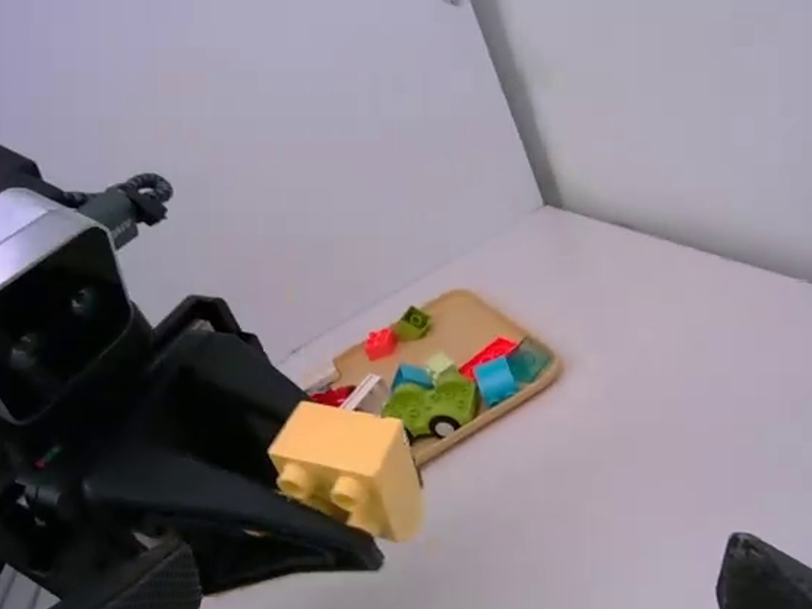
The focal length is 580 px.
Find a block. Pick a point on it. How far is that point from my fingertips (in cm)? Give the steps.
Where the fingertips would meet: at (456, 568), depth ≈ 9.5 cm
Block: at (344, 464), depth ≈ 14.9 cm
Forward = object depth − fingertip depth = 14.9 − 9.5 = 5.4 cm
Right of the fingertips ≈ -2.9 cm
Down from the fingertips ≈ -0.7 cm
Distance = √(forward² + right² + down²) = √(5.4² + (-2.9)² + (-0.7)²) = 6.2 cm
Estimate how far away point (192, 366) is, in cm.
18.5
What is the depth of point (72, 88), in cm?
60.1
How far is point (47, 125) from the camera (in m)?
0.604
